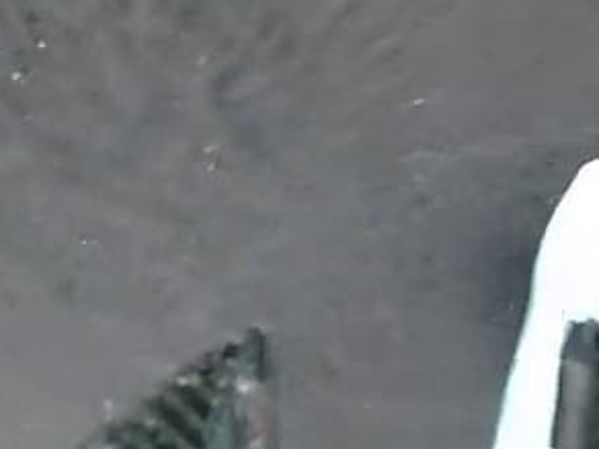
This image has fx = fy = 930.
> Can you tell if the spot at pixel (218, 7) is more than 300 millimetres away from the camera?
no
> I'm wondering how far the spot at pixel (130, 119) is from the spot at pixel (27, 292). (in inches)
1.8 inches
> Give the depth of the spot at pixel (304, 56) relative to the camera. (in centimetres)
14.3 centimetres
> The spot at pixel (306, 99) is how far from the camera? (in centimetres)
14.6 centimetres
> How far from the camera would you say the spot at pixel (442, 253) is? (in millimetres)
155 millimetres
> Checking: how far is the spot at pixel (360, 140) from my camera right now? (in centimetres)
14.8 centimetres
